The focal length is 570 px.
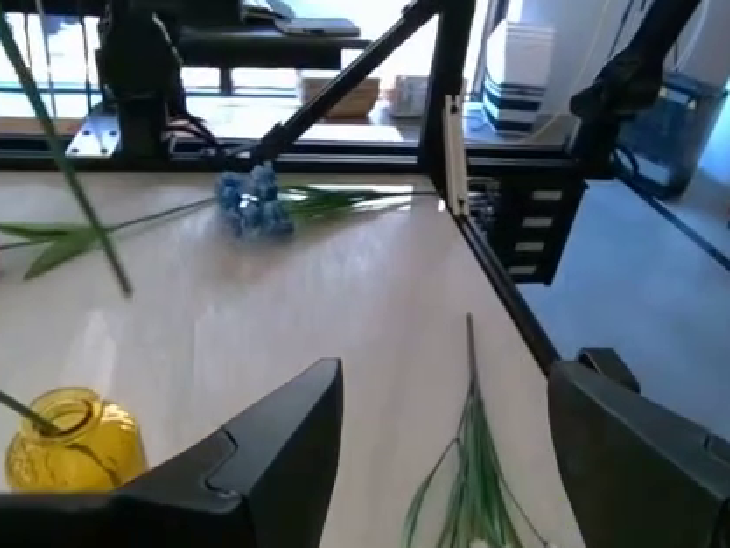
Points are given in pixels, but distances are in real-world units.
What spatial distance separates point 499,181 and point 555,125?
9.839 feet

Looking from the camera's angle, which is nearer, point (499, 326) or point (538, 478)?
point (538, 478)

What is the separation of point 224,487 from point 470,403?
1.330ft

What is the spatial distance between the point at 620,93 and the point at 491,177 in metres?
0.215

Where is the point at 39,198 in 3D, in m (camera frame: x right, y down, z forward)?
(-0.361, -0.083, 0.648)

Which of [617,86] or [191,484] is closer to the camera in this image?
[191,484]

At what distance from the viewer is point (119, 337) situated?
0.476 meters

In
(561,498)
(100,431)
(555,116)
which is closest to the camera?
(100,431)

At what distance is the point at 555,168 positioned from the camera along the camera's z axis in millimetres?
833

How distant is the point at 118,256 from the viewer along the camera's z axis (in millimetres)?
572

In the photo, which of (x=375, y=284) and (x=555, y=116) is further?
(x=555, y=116)

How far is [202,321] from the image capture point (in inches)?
19.71

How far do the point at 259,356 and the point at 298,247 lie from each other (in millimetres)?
171

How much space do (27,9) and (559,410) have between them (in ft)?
3.567

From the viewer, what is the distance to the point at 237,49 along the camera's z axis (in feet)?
3.772

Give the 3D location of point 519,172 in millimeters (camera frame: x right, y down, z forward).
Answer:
(227, -149, 824)

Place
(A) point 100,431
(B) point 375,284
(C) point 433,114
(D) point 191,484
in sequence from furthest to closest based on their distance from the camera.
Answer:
(C) point 433,114
(B) point 375,284
(A) point 100,431
(D) point 191,484

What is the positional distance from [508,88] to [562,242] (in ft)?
9.201

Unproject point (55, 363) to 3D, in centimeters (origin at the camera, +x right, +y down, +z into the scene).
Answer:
(-23.8, 6.9, 44.6)

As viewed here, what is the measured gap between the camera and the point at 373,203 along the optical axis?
712 millimetres

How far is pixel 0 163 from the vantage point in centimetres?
69.0

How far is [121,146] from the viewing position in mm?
722

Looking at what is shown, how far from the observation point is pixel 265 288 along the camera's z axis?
54.7 centimetres
